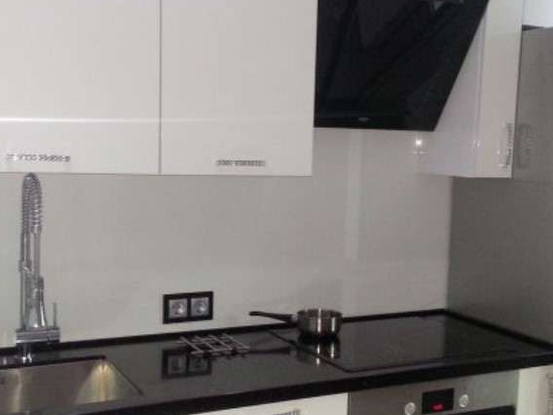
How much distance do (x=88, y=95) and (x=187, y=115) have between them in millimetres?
258

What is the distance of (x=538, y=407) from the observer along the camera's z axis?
2416 mm

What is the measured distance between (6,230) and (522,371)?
1562 millimetres

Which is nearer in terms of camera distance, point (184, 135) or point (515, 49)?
point (184, 135)

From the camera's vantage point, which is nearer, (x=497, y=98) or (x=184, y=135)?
(x=184, y=135)

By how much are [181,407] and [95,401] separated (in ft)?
0.91

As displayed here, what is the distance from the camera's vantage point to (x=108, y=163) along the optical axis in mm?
2032

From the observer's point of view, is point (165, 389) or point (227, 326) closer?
point (165, 389)

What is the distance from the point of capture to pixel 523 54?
2555 millimetres

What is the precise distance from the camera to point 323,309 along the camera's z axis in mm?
2696

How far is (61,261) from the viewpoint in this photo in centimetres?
233

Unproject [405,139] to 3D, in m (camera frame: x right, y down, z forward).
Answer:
(0.46, -0.24, 2.84)

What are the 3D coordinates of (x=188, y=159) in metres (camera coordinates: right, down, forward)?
(-0.23, -0.13, 2.12)

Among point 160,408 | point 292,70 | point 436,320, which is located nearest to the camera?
point 160,408

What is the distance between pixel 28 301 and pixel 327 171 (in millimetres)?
1048

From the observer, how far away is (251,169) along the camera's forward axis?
2.20 meters

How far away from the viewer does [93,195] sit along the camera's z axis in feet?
7.74

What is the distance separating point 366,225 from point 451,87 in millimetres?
556

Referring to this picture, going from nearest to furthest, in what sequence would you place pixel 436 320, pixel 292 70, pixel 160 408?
1. pixel 160 408
2. pixel 292 70
3. pixel 436 320

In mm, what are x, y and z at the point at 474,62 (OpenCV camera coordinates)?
(628, -458, 2523)

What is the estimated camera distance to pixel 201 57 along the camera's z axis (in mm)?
2114

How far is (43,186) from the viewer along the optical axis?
2.30m

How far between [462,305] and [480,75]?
2.81ft
